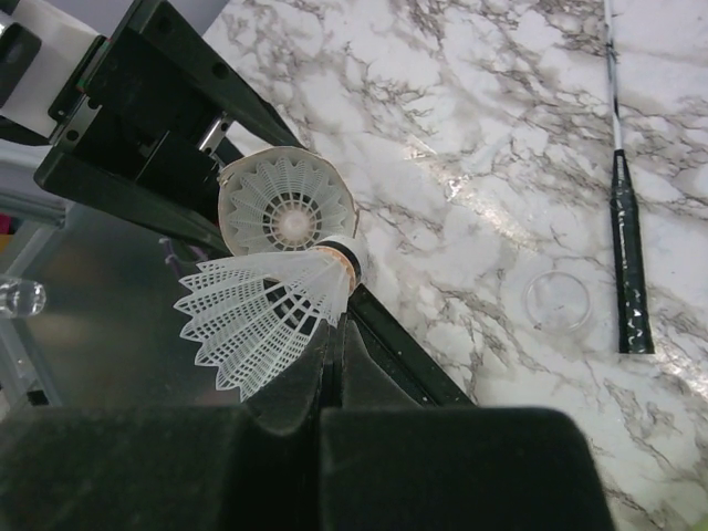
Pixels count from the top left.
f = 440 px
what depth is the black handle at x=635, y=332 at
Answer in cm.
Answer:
roughly 40.9 cm
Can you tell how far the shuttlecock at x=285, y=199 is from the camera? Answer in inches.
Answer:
roughly 8.6 in
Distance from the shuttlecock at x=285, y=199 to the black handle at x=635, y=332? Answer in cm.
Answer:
roughly 36.9 cm
